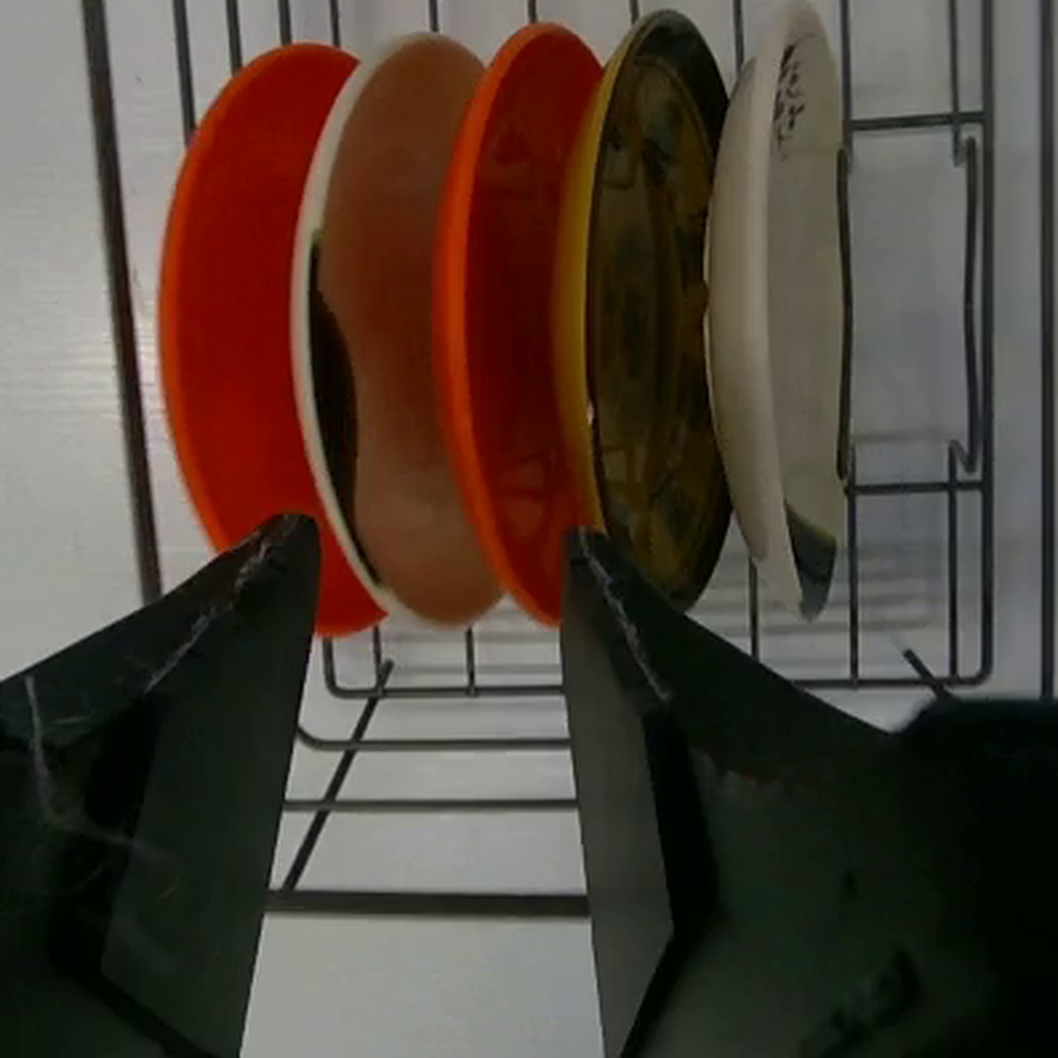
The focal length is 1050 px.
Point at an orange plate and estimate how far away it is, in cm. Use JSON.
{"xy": [494, 251], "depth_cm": 21.2}
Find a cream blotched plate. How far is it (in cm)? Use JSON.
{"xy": [774, 238], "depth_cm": 20.5}
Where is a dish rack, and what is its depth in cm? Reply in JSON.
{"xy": [958, 659], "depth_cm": 34.5}
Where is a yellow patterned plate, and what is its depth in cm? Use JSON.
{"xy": [638, 190], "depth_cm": 22.6}
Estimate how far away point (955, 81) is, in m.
0.323
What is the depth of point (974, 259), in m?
0.328
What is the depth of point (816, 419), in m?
0.244
